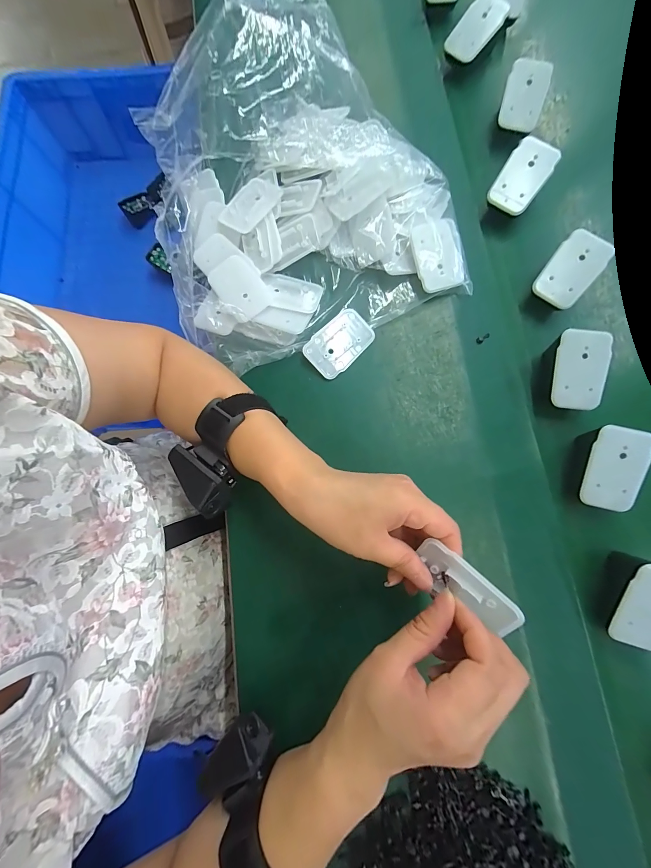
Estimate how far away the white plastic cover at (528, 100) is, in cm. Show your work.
Opposite edges: (534, 59), (515, 132)
True span ≈ 8.1 cm
Span in pixels = √((534 − 515)² + (132 − 59)²) = 75 px
Focal length ≈ 330 px
Depth = focal length × true span ÷ span in pixels = 330 × 8.1 ÷ 75 = 35.6 cm
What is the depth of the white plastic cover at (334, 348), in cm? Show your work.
Opposite edges: (314, 367), (364, 320)
True span ≈ 7.0 cm
Span in pixels = √((364 − 314)² + (367 − 320)²) = 69 px
Depth = focal length × true span ÷ span in pixels = 330 × 7.0 ÷ 69 = 33.5 cm
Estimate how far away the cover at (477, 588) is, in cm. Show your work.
Opposite edges: (416, 550), (521, 626)
True span ≈ 8.5 cm
Span in pixels = √((521 − 416)² + (626 − 550)²) = 130 px
Depth = focal length × true span ÷ span in pixels = 330 × 8.5 ÷ 130 = 21.6 cm
